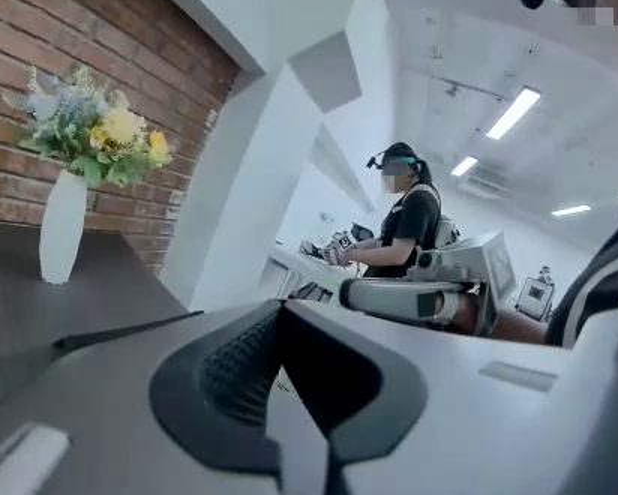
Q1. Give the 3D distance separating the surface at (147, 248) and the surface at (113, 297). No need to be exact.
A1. 385 mm

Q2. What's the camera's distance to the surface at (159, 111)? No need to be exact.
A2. 473 mm

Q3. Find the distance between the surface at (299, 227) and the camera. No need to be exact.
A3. 1729 mm

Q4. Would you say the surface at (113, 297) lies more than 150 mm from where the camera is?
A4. yes

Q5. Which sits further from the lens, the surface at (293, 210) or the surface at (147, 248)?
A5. the surface at (293, 210)

